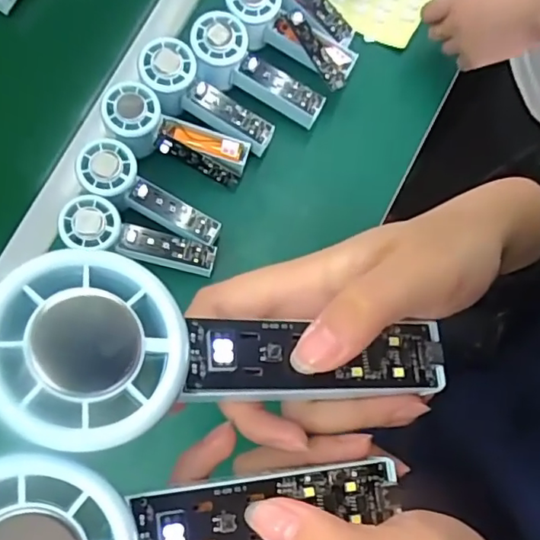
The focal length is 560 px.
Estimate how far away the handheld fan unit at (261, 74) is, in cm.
58.9
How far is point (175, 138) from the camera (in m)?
0.558
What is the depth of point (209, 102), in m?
0.565
